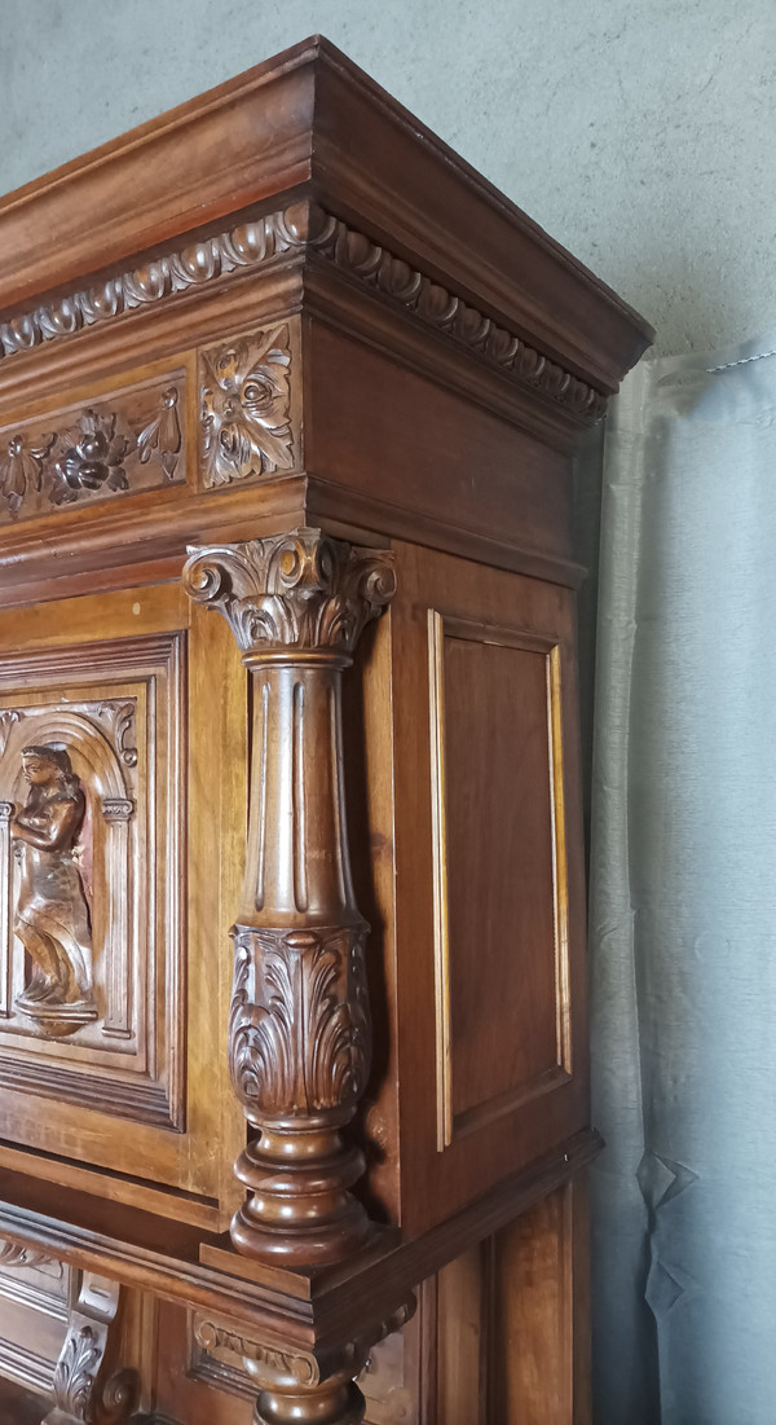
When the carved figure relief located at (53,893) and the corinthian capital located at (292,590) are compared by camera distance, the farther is the carved figure relief.
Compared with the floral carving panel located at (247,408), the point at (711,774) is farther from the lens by 0.44 metres.
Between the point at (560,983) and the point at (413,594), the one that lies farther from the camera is the point at (560,983).
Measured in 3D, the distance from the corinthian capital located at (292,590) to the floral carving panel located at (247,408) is 0.14 metres.
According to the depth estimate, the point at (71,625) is 1.21 metres from the camera.
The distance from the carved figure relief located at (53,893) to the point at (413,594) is 0.40 metres.
